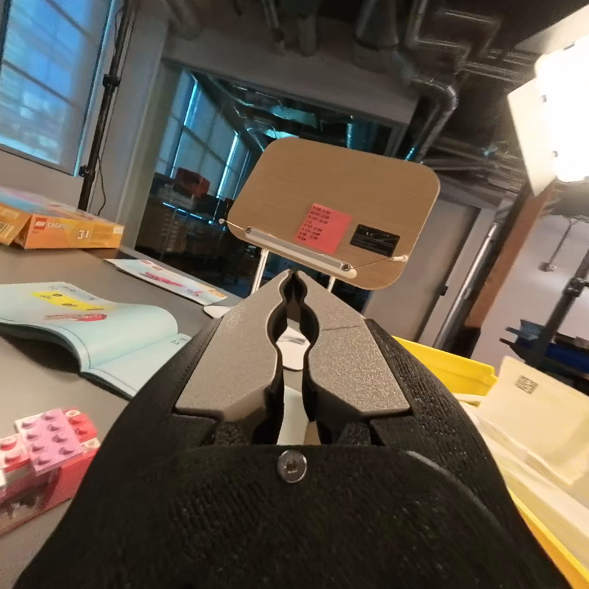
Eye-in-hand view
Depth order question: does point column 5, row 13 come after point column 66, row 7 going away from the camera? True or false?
False
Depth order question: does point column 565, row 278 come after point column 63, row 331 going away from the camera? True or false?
True
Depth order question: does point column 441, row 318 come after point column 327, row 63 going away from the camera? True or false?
True
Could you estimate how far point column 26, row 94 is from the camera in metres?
The distance between the lens and point column 26, row 94 is 2.29 m.
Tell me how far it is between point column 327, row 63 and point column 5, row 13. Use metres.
Point column 327, row 63 and point column 5, row 13 sit about 2.74 m from each other.
